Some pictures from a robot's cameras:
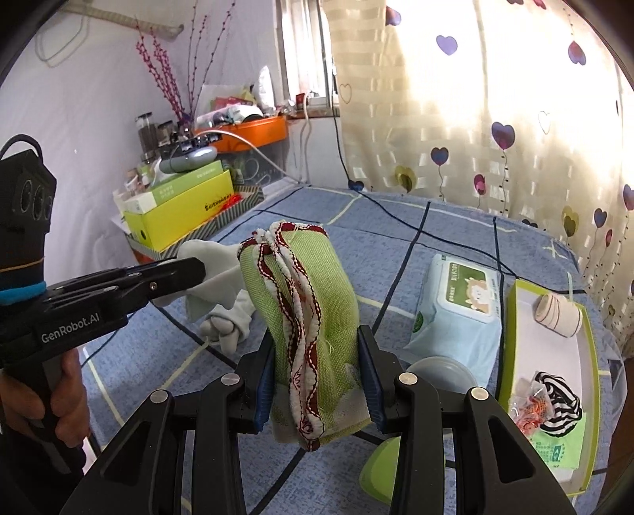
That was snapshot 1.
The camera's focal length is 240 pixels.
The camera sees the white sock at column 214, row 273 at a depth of 0.150 m.
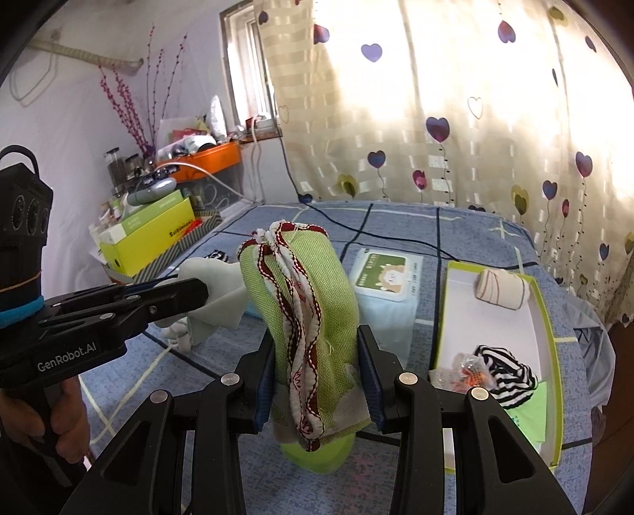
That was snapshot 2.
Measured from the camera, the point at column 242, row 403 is 0.069 m away.
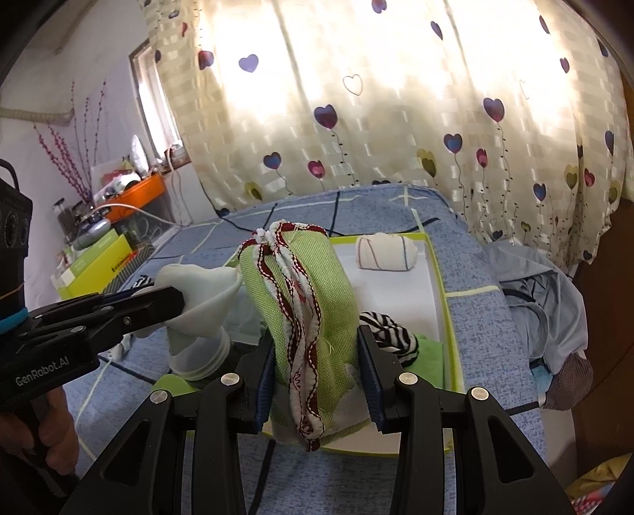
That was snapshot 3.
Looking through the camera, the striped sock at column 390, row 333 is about 0.198 m away.
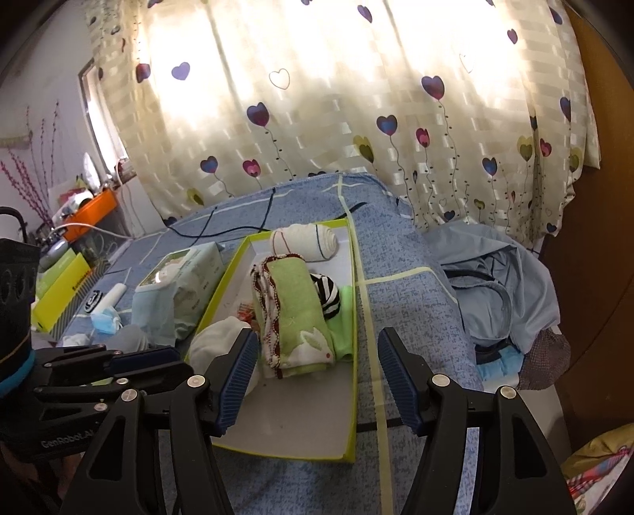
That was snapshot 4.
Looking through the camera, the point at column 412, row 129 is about 0.461 m away.
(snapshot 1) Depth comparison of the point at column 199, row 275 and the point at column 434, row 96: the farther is the point at column 434, row 96.
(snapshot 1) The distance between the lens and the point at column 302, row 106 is 0.620 m.
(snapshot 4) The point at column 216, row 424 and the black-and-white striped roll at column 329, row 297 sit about 0.170 m from each other.
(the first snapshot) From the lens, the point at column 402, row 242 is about 0.405 m away.
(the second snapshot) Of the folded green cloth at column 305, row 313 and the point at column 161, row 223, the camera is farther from the point at column 161, row 223.
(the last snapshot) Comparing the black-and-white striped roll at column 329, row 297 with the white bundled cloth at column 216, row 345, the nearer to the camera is the white bundled cloth.
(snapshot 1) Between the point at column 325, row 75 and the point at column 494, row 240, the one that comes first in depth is the point at column 494, row 240.
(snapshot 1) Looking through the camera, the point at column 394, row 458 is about 0.117 m away.
